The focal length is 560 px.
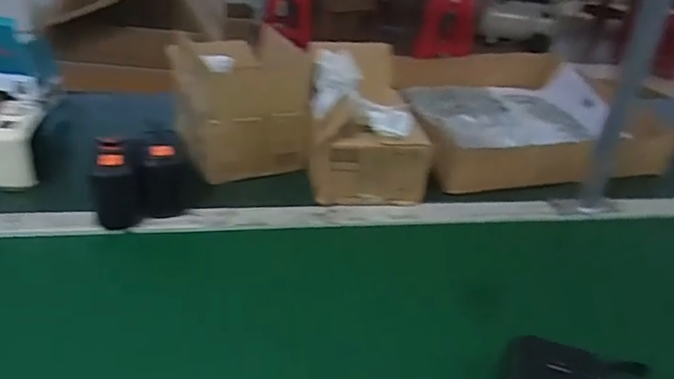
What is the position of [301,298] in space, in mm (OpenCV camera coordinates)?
(-39, 119, 615)

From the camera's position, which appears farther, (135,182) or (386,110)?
(386,110)

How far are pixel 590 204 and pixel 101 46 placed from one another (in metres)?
1.551

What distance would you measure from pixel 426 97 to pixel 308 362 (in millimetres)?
715

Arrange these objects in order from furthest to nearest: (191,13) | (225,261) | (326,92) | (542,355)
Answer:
(191,13) > (326,92) > (225,261) > (542,355)

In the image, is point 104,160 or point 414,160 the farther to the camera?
point 414,160

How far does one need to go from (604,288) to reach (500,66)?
0.525 meters

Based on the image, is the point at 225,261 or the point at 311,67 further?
the point at 311,67

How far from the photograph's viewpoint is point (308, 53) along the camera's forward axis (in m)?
0.871

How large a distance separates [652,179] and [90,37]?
63.72 inches

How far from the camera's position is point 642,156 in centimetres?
96.5

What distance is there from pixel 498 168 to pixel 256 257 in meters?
0.425

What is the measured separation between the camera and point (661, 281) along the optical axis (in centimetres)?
77.4

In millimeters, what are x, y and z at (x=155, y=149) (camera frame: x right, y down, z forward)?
(-230, -51, 715)

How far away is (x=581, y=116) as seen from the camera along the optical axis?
46.34 inches

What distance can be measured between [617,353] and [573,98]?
0.582 meters

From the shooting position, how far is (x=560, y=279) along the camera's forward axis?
89.2 centimetres

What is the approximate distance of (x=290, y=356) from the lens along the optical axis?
594 mm

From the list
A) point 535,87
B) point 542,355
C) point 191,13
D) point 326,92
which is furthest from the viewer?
point 191,13

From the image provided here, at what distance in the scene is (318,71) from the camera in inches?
32.18

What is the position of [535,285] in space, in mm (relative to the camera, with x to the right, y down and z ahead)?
(320, 155, 911)

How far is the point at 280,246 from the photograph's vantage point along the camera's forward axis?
0.632 meters

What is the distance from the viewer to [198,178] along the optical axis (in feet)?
2.641
